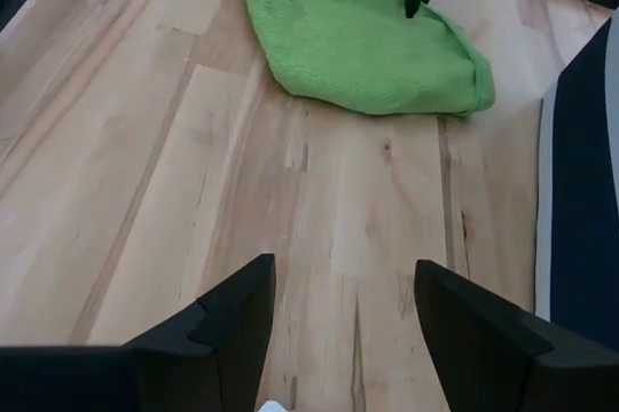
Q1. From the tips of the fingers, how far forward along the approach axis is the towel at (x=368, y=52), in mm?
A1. Approx. 274 mm.

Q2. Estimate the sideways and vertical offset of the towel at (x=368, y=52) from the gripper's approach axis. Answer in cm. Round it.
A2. 4 cm to the right, 7 cm up.

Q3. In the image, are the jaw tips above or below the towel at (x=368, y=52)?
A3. Below.

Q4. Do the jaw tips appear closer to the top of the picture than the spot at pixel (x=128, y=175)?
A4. No.

